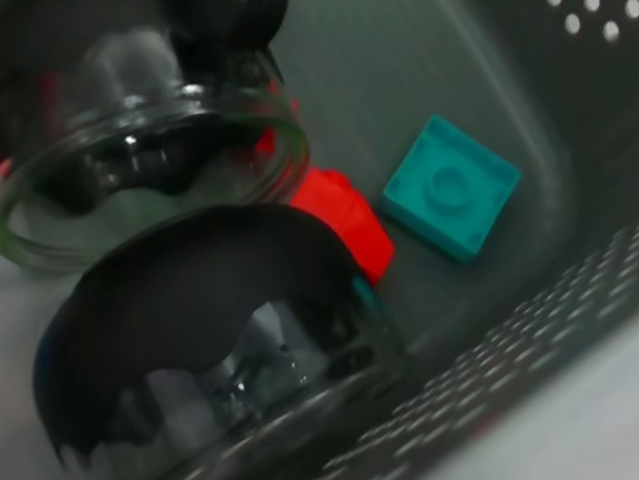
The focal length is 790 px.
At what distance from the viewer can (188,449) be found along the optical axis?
134 millimetres

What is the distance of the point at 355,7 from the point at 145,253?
0.144 m

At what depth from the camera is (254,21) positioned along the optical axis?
5.83 inches

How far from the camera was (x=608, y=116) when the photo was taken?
232mm

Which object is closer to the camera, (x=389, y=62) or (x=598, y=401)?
(x=598, y=401)

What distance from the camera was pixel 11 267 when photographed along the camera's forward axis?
20.7cm

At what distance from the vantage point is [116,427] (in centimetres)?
13.8

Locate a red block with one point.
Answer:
(340, 219)

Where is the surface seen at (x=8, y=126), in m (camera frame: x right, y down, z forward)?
(-0.063, -0.023, 0.159)

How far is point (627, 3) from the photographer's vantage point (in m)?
0.212

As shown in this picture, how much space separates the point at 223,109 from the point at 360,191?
81 millimetres

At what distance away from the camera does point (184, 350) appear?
13.6 centimetres

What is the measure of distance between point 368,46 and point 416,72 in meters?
0.017

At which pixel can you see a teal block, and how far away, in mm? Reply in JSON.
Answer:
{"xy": [451, 187], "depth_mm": 235}

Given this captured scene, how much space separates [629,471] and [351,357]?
9.2 centimetres

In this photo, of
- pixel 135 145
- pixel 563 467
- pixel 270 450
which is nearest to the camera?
pixel 563 467

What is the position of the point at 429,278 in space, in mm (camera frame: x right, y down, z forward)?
(32, 11, 231)

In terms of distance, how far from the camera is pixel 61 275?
209mm

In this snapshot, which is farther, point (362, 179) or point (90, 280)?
point (362, 179)
